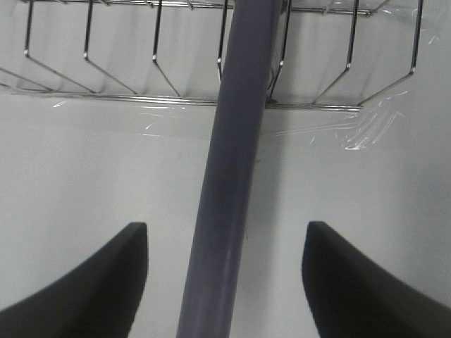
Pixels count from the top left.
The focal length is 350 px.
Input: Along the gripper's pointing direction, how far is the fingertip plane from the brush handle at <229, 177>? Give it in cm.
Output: Roughly 8.7 cm.
